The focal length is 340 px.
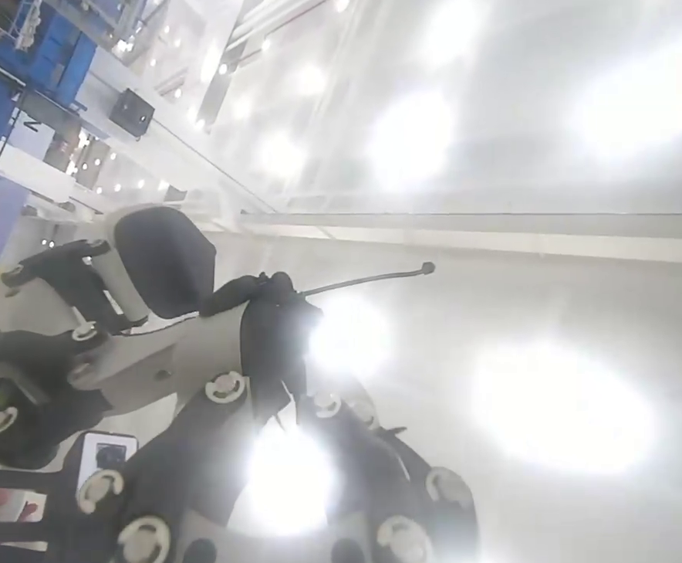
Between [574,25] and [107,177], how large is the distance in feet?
35.792

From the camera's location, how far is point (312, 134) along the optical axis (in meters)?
9.073

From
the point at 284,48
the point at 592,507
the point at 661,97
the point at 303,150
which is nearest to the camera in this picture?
the point at 592,507

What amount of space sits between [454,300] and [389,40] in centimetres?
657.7

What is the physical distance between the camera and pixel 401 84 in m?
8.472

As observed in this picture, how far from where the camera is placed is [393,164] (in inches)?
306.93

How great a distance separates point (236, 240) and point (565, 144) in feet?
22.982

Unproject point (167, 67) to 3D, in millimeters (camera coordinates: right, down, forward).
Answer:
(-5483, -6574, 10525)

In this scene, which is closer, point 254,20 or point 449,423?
point 449,423

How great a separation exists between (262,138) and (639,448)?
31.843 ft

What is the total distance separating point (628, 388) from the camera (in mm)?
5580

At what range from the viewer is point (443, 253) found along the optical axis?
22.944 ft

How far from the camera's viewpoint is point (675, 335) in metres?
5.574

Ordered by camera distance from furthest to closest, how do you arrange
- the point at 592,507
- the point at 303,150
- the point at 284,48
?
the point at 284,48 > the point at 303,150 > the point at 592,507

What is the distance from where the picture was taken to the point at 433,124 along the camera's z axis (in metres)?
7.752

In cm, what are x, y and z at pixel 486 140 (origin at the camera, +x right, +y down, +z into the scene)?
(254.3, -251.0, 717.3)

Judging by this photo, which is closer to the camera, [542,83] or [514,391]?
[514,391]

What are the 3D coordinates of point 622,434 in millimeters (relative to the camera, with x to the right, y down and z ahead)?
(3873, 2205, 5434)

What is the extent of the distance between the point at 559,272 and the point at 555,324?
33.34 inches

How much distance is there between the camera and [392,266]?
7.313 m

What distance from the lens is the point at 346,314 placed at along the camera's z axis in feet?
23.990

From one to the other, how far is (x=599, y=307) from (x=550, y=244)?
1204 mm
